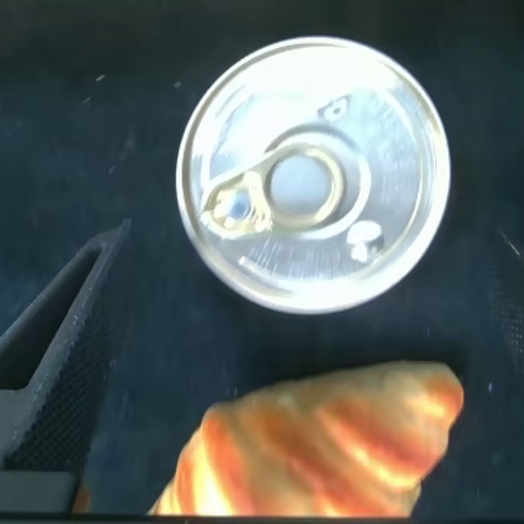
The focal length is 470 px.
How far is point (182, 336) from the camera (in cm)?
16.6
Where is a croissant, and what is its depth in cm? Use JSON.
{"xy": [313, 446], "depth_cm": 14.6}
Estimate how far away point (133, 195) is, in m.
0.151
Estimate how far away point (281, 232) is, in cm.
12.1
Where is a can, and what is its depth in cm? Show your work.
Pixel: (312, 172)
Endpoints: (312, 38), (312, 312)
Span in pixels = 312 − 38 = 274 px
True span ≈ 6.6 cm
Depth = focal length × true span / span in pixels = 470 × 6.6 / 274 = 11.3 cm
